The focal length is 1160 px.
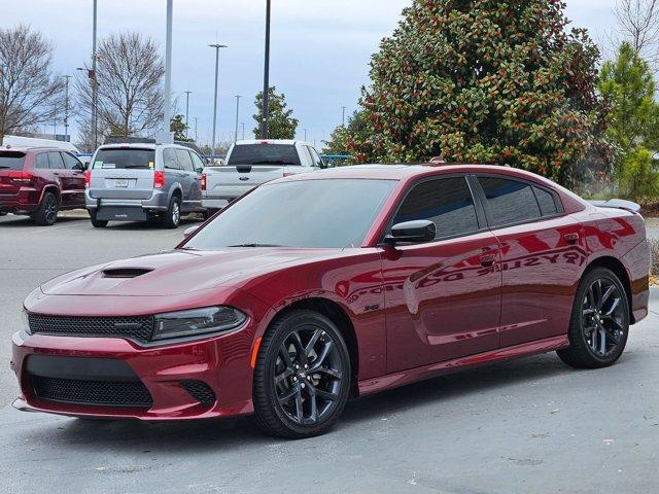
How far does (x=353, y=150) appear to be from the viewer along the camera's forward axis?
20312 millimetres

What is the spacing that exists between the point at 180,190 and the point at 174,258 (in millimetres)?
19408

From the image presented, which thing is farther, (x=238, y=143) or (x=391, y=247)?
(x=238, y=143)

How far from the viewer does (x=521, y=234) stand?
24.7ft

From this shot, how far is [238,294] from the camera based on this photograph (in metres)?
5.84

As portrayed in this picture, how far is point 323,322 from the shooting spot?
20.4ft

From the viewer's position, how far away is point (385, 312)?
21.3ft

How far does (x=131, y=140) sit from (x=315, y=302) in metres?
39.2

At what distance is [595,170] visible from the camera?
21.1 metres

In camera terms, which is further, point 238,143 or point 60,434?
point 238,143

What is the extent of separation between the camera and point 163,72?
62.4 metres

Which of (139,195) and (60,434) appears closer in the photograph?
(60,434)

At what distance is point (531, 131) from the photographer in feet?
62.6

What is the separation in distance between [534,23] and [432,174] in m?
12.7

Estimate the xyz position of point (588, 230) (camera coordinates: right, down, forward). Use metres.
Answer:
(1.79, -0.12, 8.02)

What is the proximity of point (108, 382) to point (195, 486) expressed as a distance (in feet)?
2.74

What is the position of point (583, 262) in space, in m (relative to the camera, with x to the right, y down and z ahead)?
(1.73, 0.11, 7.92)

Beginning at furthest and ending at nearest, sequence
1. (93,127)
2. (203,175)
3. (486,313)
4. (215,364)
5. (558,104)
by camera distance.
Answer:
(93,127) > (203,175) > (558,104) > (486,313) > (215,364)

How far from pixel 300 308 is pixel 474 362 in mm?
1444

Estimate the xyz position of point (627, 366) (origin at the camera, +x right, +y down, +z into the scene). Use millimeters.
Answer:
(2123, 854, 8266)

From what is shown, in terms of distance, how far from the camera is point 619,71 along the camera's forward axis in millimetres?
27578

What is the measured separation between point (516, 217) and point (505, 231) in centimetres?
28

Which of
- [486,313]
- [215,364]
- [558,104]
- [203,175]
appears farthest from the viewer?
[203,175]
